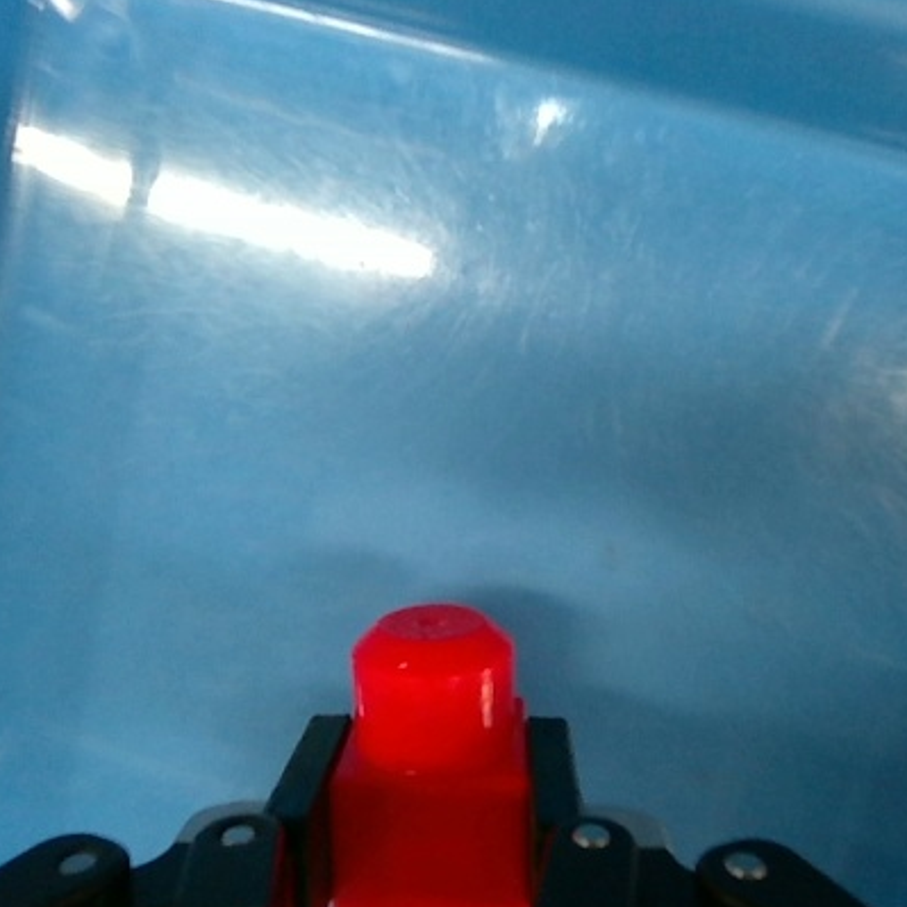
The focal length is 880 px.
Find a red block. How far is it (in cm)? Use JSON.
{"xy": [430, 780], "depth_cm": 13.6}
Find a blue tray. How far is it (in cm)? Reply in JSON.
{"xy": [694, 296], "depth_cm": 16.5}
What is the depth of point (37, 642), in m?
0.185
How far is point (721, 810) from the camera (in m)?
0.183
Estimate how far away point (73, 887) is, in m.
0.106
